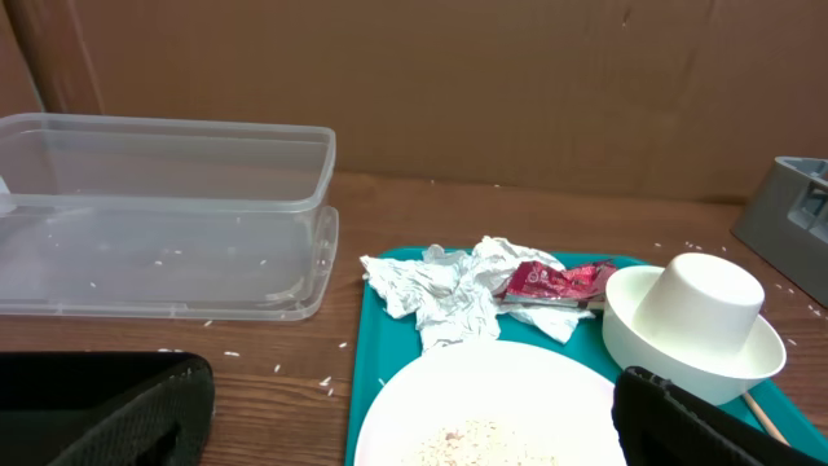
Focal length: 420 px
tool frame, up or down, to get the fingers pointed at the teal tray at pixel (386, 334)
Down.

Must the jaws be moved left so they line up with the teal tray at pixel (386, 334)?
Yes.

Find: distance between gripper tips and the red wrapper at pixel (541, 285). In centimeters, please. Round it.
Approximately 27 cm.

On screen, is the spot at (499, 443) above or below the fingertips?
Below.

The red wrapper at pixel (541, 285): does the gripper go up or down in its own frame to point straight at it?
Down.

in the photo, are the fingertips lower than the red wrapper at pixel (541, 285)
Yes.

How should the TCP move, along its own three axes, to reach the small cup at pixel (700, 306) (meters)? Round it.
0.19 m right, 0.09 m down, 0.16 m forward.

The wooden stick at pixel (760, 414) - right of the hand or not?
Yes.

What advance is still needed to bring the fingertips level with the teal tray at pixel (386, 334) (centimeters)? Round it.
Approximately 19 cm.

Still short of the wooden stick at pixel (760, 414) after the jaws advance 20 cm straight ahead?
No.

